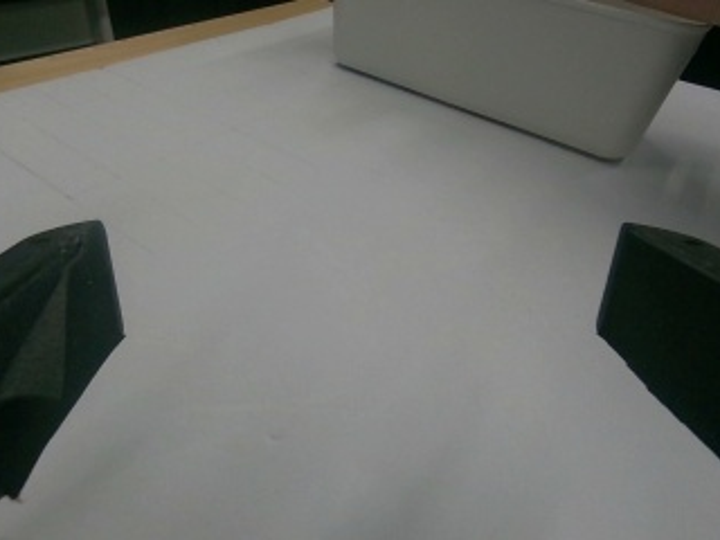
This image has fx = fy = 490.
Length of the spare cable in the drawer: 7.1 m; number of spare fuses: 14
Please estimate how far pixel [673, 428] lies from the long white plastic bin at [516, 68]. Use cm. 26 cm
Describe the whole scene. A mostly bare white surface fills the view, with a pale container standing near the top right. Two dark gripper fingers reach in from the left and right edges. A strip of light wood and a dark area can be seen at the top left.
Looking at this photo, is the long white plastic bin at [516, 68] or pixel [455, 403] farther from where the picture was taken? the long white plastic bin at [516, 68]
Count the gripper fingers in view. Two
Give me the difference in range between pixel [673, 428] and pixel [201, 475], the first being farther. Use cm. 4 cm
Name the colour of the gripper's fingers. Very dark green or black
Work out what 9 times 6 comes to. Nine times six is 54.
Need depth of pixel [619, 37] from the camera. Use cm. 31 cm
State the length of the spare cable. 7.1 m
